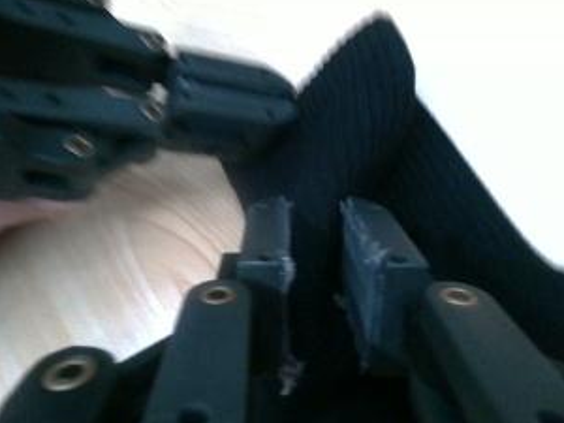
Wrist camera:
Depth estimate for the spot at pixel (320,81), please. about 0.116 meters
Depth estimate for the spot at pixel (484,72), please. about 0.145 meters
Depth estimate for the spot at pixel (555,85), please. about 0.135 meters
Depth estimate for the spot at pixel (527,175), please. about 0.127 meters
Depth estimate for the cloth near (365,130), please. about 0.105 meters
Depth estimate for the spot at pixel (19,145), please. about 0.089 meters
